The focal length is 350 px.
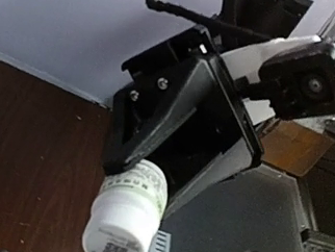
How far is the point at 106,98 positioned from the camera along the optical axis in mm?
868

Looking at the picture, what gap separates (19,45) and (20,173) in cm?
35.8

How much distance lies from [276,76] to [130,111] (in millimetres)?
86

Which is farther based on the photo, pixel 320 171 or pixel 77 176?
pixel 320 171

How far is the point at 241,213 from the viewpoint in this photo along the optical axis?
30.65 inches

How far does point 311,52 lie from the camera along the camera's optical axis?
0.530 feet

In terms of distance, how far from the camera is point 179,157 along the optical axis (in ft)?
0.70

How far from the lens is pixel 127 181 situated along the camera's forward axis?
14.5cm

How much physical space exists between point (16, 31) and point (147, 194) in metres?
0.74

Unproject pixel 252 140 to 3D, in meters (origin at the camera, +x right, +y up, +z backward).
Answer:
(0.056, -0.010, -0.228)

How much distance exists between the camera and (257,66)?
0.20 m

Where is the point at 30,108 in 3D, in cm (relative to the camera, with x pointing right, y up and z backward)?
(-28.1, 3.5, -68.1)

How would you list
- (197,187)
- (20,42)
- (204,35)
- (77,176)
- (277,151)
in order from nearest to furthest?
(197,187)
(204,35)
(77,176)
(20,42)
(277,151)

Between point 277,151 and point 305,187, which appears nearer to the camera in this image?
point 277,151

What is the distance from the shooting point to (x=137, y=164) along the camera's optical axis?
0.520 ft

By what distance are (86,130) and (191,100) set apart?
0.56 metres

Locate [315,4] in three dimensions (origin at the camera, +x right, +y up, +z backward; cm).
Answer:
(32.8, 25.2, -68.5)

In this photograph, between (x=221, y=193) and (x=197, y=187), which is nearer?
(x=197, y=187)

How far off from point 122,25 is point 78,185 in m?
0.35

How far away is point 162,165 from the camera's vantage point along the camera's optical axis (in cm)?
21.5

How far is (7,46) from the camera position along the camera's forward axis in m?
0.77

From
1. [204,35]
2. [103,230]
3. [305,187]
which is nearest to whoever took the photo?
[103,230]

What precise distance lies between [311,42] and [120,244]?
0.14 meters
